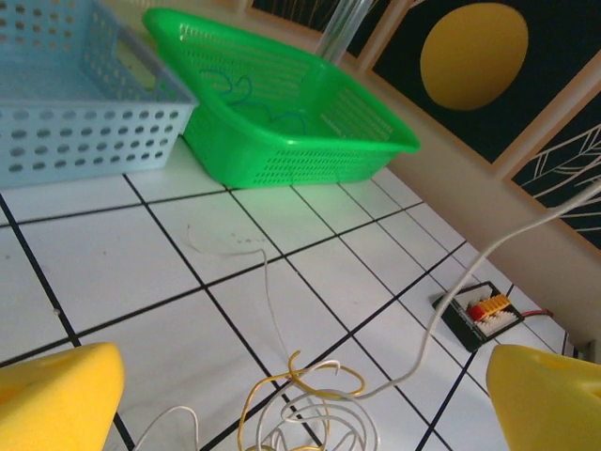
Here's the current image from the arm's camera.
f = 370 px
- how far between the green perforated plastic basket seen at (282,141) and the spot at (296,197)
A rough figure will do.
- My estimate is 13 cm.
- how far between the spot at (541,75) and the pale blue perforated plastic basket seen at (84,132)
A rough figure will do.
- My estimate is 66 cm.
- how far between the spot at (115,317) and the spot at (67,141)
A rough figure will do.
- My estimate is 14 cm.
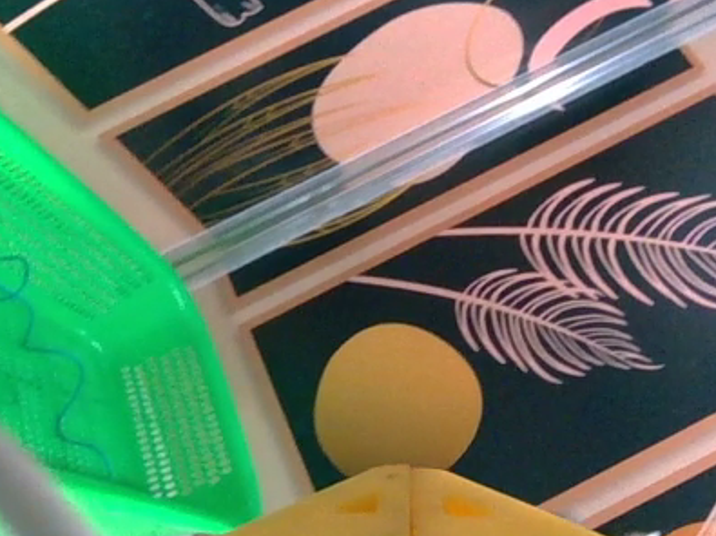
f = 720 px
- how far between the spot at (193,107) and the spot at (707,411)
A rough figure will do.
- My estimate is 58 cm.
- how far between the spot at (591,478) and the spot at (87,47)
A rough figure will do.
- My estimate is 60 cm.
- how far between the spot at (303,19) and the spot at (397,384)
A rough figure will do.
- My estimate is 39 cm.
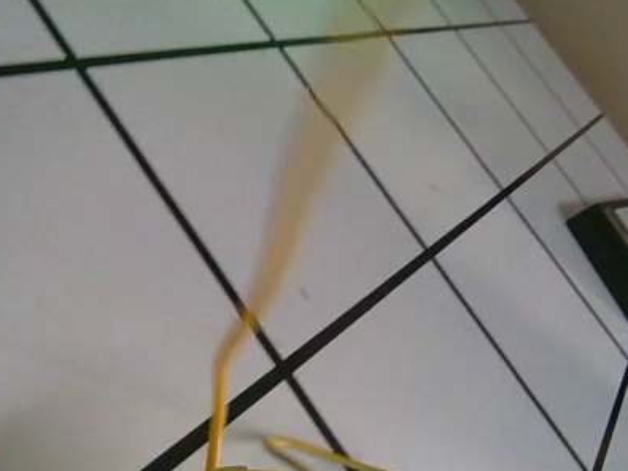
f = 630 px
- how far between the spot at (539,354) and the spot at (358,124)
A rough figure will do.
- My estimate is 12 cm.
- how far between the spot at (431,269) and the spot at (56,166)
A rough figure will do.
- My estimate is 14 cm.
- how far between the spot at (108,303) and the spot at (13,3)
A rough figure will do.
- My estimate is 9 cm.
